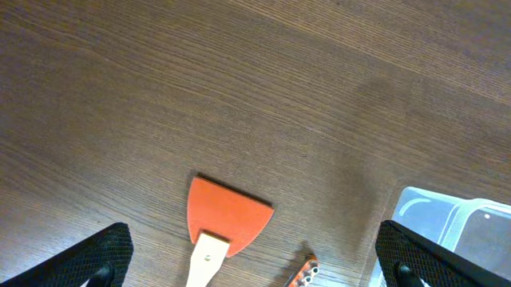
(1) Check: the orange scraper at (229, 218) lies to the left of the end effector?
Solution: Yes.
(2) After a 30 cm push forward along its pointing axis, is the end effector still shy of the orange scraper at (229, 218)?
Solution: No.
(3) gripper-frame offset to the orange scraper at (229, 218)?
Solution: Left by 3.0 cm, down by 13.1 cm, forward by 15.5 cm.
